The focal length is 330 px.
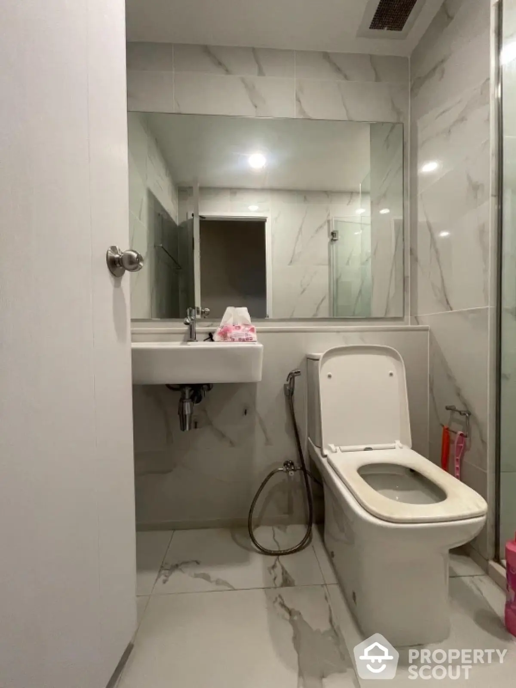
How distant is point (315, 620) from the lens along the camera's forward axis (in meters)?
0.96

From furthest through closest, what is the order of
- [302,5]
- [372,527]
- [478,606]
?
[302,5]
[478,606]
[372,527]

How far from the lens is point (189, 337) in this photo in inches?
55.6

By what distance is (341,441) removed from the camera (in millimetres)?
1275

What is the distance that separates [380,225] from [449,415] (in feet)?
3.07

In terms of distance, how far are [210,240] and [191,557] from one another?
4.37ft

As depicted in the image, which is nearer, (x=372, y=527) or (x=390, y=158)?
(x=372, y=527)

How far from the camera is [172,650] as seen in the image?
2.89 feet

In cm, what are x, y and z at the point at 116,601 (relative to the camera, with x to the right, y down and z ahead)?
(-33, 60, 76)

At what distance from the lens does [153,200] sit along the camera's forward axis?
1.52 metres

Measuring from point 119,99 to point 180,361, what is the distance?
71 centimetres

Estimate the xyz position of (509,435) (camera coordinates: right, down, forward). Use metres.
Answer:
(0.86, 0.31, 1.13)

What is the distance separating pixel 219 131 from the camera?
4.98 ft

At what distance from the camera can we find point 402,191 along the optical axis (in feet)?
5.22

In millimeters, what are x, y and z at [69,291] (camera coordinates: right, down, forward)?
(-338, -94, 587)

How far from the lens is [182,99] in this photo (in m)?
1.51

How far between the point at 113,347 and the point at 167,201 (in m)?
1.03

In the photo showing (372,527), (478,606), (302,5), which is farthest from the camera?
(302,5)

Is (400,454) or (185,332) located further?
(185,332)

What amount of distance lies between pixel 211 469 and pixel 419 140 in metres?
1.77

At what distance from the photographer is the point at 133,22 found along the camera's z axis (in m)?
1.40

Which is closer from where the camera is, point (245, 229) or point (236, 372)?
point (236, 372)

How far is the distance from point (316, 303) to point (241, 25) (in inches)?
49.0
